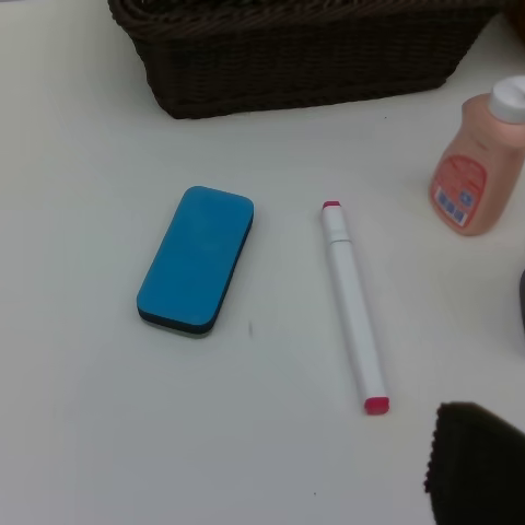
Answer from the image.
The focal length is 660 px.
Input: How much more must the gripper move forward for its fingers to be level with the blue eraser? In mm, please.
Output: 281 millimetres
Input: How far is it from the fingertips to the small pink bottle? In mm, please.
Output: 329 millimetres
Input: Sideways adjustment for the dark brown basket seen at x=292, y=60? In mm, please.
Output: 72 millimetres to the right
Input: How far is the dark brown basket displaced vertically from the end effector's aim, in the end effector frame? In mm, please.
Output: 25 millimetres up
Input: Please report the left/right offset of the pink-tipped marker from the gripper. In mm, please.
Output: 99 millimetres to the right
Input: How far does the hand have to reach forward to get level with the dark brown basket? In mm, please.
Output: 384 millimetres
Input: What advance is still needed to bring the fingertips level with the pink-tipped marker? In mm, please.
Output: 260 millimetres
